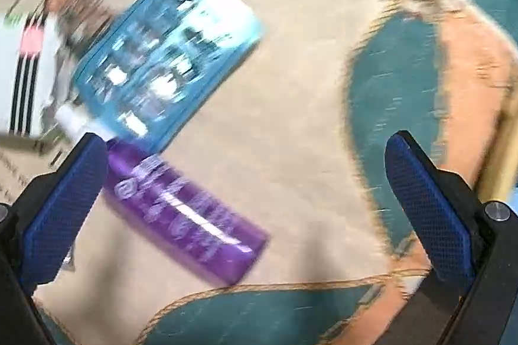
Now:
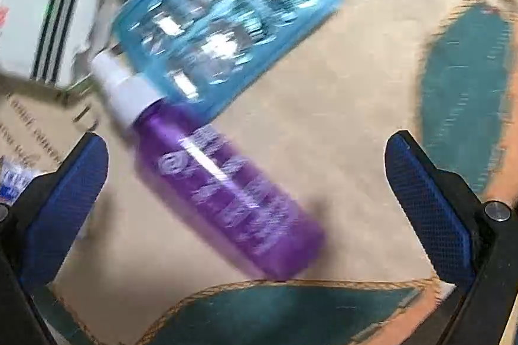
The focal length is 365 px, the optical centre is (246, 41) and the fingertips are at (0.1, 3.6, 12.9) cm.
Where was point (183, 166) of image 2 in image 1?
[134, 190]
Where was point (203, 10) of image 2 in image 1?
[143, 58]
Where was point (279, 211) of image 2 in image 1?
[219, 221]
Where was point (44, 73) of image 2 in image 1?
[19, 126]
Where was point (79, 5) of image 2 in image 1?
[41, 66]
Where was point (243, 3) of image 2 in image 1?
[174, 48]
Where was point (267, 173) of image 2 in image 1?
[209, 191]
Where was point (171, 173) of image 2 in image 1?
[126, 198]
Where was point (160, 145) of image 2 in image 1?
[116, 175]
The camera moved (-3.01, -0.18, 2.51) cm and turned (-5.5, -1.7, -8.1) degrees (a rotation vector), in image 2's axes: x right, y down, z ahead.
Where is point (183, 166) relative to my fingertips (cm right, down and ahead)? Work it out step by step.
Match in image 1: (134, 190)
Lens distortion: too large to triangulate
Estimated depth ≈ 13.0 cm
Right of the camera ≈ -2.4 cm
Down from the camera ≈ 4.7 cm
Offset = (right, down, depth) - fingertips = (-2.4, 4.7, 13.0) - (0.1, 3.6, 12.9) = (-2.5, 1.1, 0.1) cm
Between the fingers? maybe
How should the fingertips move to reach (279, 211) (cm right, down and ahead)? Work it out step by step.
Match in image 1: (219, 221)
Lens distortion: too large to triangulate
Estimated depth ≈ 12.6 cm
Right of the camera ≈ 1.2 cm
Down from the camera ≈ 6.4 cm
Offset = (right, down, depth) - fingertips = (1.2, 6.4, 12.6) - (0.1, 3.6, 12.9) = (1.1, 2.8, -0.3) cm
Between the fingers? no
